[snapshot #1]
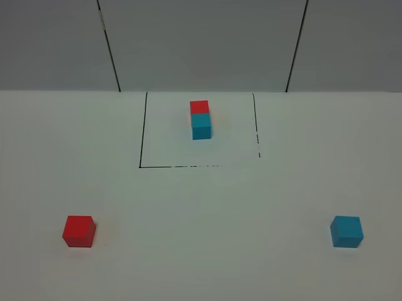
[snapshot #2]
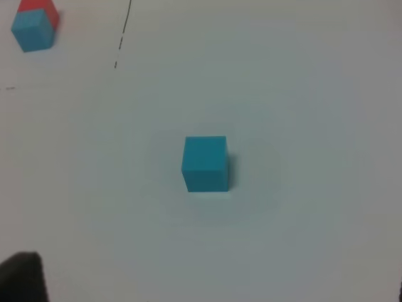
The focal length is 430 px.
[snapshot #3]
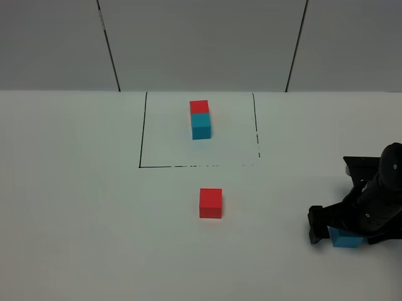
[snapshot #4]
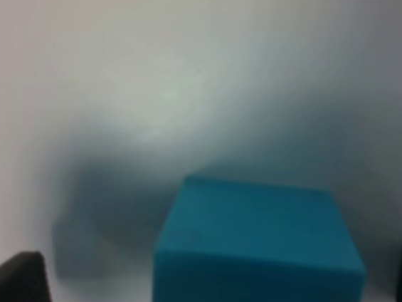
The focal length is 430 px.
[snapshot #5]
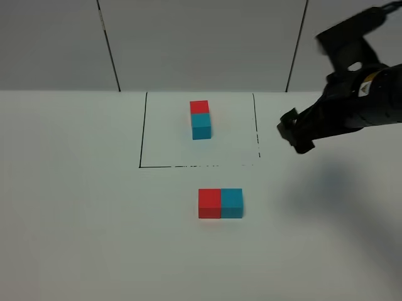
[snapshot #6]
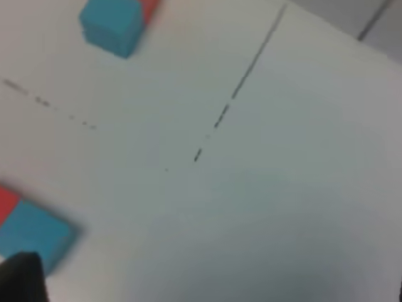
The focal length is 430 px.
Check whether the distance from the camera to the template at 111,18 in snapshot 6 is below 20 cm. No
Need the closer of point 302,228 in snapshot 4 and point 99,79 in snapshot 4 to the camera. Point 302,228 in snapshot 4
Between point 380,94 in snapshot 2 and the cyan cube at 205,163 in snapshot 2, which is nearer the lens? The cyan cube at 205,163 in snapshot 2
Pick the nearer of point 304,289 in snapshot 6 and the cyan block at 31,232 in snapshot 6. The cyan block at 31,232 in snapshot 6
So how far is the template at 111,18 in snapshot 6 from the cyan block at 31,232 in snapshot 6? 19.1 cm
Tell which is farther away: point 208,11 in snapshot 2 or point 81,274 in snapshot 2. Point 208,11 in snapshot 2
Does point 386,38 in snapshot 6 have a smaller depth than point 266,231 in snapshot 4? No
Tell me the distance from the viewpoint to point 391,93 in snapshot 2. 49.5 cm
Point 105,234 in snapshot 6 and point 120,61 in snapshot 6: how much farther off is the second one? 5.9 cm
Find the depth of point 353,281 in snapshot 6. 37.4 cm
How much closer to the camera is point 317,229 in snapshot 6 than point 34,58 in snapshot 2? 22.7 cm
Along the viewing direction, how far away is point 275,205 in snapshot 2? 42.0 cm
